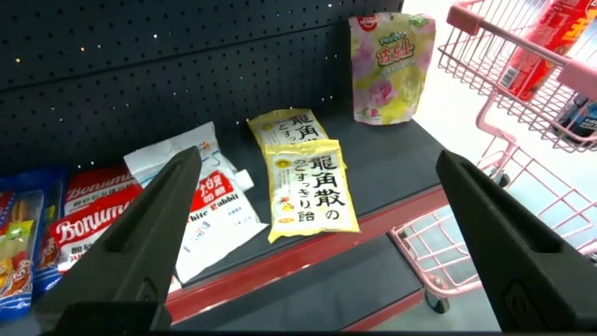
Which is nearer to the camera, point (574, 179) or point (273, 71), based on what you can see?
point (273, 71)

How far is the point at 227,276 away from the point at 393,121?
1.437 ft

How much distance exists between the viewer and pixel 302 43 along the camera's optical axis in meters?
0.57

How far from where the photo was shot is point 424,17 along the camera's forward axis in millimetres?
576

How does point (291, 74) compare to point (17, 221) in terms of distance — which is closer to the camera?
point (17, 221)

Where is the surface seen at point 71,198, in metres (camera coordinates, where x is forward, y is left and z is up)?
(0.487, 0.365, -0.040)

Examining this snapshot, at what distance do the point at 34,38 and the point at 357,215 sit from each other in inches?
20.35

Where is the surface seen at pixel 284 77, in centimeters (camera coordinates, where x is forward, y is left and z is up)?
(60.4, 2.8, 18.9)

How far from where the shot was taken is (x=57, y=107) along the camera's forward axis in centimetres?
46.8

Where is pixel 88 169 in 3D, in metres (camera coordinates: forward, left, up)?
(0.551, 0.383, 0.008)

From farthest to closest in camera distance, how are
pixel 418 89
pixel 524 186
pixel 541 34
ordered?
1. pixel 524 186
2. pixel 418 89
3. pixel 541 34

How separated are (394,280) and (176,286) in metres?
0.62

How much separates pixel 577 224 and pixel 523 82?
40.23 inches

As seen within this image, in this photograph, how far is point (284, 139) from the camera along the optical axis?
577mm

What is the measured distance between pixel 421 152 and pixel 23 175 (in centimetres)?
69.0

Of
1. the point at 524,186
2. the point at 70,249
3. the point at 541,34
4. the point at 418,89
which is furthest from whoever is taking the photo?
the point at 524,186

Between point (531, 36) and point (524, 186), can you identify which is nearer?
point (531, 36)

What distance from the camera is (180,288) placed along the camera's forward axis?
40.8 cm

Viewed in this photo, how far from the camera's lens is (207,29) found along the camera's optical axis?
48.8 cm

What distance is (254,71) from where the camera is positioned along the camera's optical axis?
57.0 centimetres

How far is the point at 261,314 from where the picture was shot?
0.78 metres

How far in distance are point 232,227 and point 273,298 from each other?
17.49 inches

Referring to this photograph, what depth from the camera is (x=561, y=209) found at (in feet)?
4.00
